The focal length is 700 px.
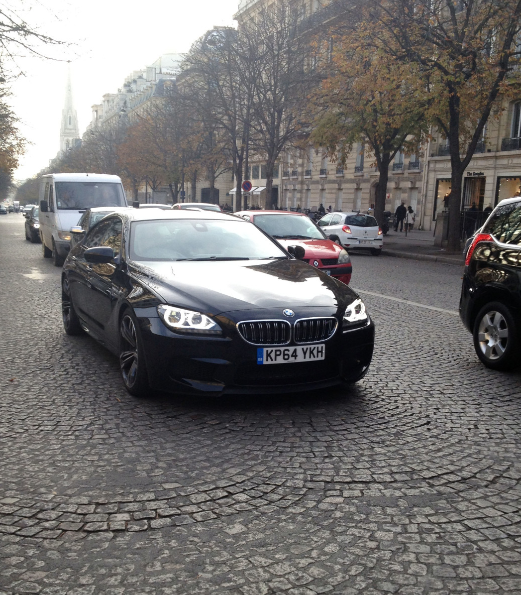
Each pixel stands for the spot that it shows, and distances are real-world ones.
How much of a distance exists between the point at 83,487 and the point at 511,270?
4412mm

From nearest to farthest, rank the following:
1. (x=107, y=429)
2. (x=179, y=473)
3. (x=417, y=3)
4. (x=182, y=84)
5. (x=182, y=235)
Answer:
(x=179, y=473) → (x=107, y=429) → (x=182, y=235) → (x=417, y=3) → (x=182, y=84)

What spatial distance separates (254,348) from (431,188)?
41.4 m

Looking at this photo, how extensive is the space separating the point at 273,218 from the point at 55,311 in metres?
5.47

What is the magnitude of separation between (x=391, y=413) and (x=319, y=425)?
2.16 ft

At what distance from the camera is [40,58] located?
18067 millimetres

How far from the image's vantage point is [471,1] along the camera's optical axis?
20940 mm

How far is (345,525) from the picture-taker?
3289mm

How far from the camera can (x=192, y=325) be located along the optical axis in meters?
4.98

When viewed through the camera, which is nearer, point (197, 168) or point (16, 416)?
point (16, 416)

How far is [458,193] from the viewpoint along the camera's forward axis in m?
23.4

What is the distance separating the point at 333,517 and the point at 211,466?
35.7 inches

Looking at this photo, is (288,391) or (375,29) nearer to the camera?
(288,391)

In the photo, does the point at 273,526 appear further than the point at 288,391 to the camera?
No

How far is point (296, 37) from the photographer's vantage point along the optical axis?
35.4 m

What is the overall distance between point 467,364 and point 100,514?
4.55 meters

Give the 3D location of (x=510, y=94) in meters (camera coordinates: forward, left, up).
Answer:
(20.45, -7.34, 5.94)

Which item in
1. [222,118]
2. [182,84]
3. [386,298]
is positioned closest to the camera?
[386,298]

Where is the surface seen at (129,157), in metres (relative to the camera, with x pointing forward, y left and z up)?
(65.76, 12.26, 13.10)

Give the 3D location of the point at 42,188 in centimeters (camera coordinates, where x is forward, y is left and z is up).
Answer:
(2017, 624, 312)

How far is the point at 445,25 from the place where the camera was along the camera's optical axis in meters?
24.1

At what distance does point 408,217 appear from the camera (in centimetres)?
4117

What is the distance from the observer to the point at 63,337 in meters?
8.03
